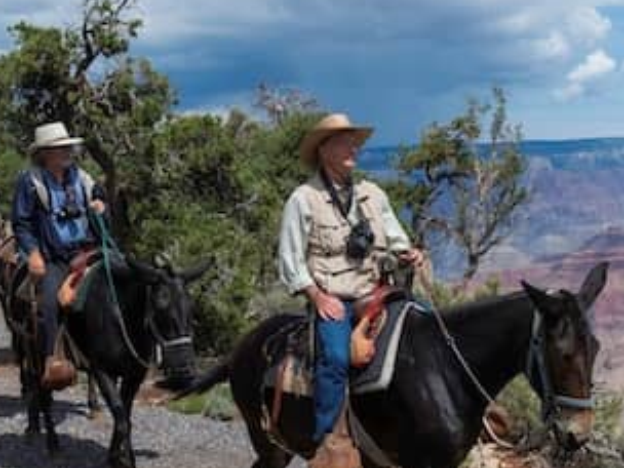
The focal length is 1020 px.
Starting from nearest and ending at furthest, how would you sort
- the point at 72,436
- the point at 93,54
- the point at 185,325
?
the point at 185,325 < the point at 72,436 < the point at 93,54

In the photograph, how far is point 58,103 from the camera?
54.9 feet

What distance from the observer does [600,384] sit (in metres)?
12.9

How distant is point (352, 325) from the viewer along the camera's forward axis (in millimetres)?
6619

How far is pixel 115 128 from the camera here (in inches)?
670

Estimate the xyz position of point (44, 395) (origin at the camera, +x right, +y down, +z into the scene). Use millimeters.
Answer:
(-2874, 1747, 11315)

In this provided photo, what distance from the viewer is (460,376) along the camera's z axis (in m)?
6.40

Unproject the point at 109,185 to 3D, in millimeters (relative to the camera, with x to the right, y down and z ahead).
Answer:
(-3141, -744, 16477)

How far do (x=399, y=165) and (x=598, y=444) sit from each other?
19.5m

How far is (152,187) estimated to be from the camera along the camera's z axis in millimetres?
18134

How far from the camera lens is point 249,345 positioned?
7.60 m

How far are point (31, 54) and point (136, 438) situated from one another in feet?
21.8

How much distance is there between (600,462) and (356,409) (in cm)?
634

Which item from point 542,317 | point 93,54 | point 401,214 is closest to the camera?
point 542,317

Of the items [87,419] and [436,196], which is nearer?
[87,419]

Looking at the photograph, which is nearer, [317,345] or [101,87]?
[317,345]

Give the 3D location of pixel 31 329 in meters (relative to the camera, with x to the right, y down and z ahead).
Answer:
(-2.92, 1.01, 11.05)

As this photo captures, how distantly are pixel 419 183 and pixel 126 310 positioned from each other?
70.9ft

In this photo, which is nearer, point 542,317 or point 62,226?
point 542,317

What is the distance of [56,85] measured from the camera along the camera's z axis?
16.6 metres

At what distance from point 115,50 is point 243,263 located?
3904 millimetres

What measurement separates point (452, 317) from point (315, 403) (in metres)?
1.06

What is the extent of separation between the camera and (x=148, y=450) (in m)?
11.8
